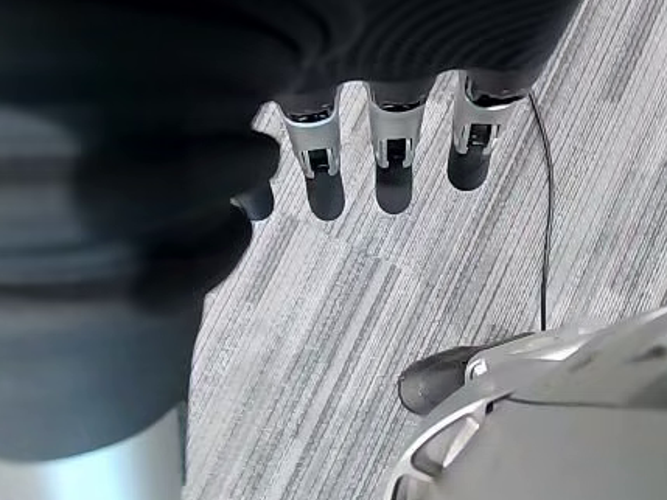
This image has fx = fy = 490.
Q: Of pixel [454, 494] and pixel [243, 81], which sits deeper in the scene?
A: pixel [454, 494]
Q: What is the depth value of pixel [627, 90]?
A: around 615 millimetres
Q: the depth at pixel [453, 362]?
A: around 568 millimetres
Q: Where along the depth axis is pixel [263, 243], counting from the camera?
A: around 674 millimetres
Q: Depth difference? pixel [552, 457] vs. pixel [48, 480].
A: around 63 millimetres
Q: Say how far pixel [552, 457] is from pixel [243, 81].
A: around 135 millimetres
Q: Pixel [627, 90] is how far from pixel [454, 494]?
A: around 625 millimetres
